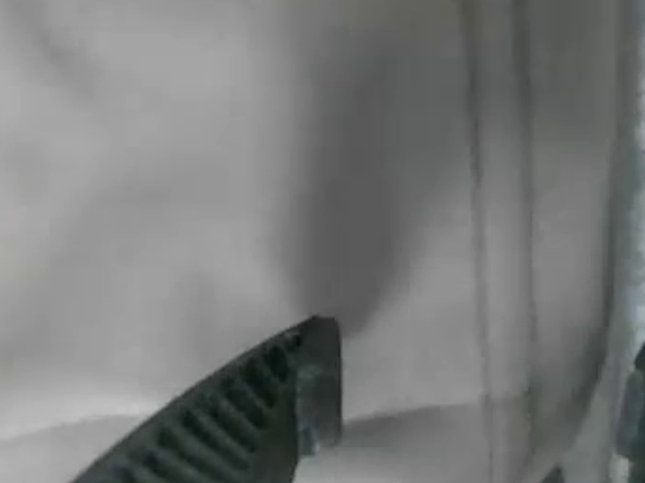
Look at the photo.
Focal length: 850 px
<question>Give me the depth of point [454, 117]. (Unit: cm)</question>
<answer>It's about 12.7 cm away.</answer>
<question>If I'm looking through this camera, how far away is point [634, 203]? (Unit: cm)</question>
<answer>12.9 cm or so.</answer>
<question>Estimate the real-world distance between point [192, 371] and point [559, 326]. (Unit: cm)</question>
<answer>Just about 6.5 cm.</answer>
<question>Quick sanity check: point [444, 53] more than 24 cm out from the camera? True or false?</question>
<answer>false</answer>
